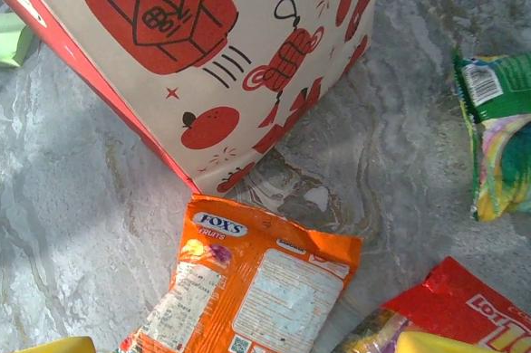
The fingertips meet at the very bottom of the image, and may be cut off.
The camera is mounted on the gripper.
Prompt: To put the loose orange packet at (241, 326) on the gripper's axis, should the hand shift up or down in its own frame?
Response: down

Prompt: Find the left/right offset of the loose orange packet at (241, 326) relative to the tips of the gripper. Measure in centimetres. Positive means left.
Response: +0.1

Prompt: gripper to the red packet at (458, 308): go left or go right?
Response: right

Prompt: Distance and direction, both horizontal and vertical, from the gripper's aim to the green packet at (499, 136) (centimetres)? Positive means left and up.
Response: [-16.9, +2.2]

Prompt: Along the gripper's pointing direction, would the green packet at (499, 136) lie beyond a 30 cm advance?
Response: nope

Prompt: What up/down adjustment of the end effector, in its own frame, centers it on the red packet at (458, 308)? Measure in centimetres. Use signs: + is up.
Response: -6.0

